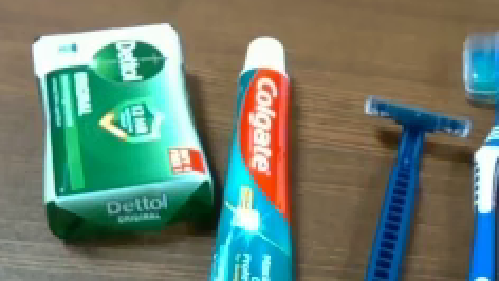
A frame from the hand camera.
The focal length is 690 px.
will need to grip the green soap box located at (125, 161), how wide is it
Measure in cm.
roughly 5.0 centimeters
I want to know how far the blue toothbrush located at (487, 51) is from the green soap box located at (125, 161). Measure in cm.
roughly 17.8 centimeters
